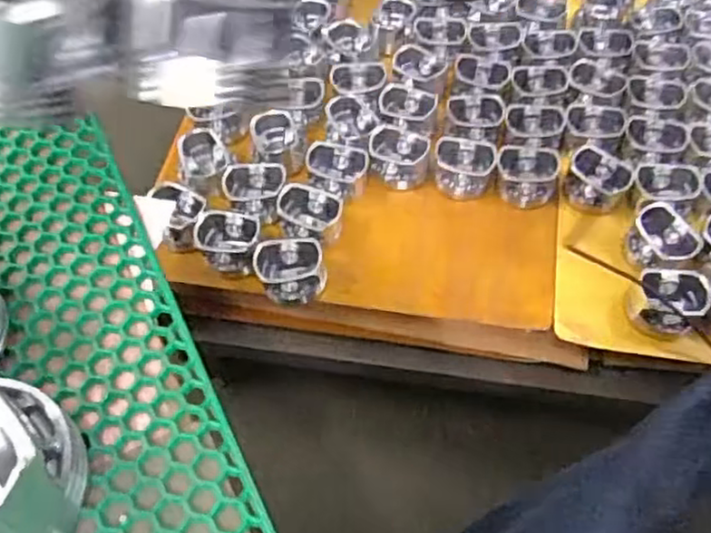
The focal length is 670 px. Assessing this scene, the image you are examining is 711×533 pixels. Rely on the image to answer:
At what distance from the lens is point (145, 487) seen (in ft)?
0.829

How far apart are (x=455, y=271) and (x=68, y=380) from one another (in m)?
0.574

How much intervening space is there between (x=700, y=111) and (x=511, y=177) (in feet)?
0.932

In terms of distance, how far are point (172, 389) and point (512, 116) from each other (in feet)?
2.340

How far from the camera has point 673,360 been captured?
2.396 ft

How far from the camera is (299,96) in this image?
35.60 inches

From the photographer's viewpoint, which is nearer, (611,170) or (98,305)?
(98,305)

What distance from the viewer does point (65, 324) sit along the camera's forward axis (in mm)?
297

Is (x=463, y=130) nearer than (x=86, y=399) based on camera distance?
No

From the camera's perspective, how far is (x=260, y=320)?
2.747ft

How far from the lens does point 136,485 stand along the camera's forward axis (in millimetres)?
252

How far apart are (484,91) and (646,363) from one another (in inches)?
16.04

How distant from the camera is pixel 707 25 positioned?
95.9 cm

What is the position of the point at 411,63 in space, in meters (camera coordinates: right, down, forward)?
(0.078, -0.284, 0.941)

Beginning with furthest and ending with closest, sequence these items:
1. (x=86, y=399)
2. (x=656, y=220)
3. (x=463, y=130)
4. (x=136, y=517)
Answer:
1. (x=463, y=130)
2. (x=656, y=220)
3. (x=86, y=399)
4. (x=136, y=517)

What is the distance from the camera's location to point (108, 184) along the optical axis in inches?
13.42

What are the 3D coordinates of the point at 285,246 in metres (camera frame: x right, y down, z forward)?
(-0.080, -0.023, 0.776)

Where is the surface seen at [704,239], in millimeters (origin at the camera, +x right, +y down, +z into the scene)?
(395, -30, 749)

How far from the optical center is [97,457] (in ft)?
0.865

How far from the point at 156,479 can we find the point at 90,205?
5.74 inches

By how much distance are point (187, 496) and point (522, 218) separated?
65.8 cm

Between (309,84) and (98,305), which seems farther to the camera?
(309,84)

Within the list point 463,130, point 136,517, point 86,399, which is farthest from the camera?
point 463,130
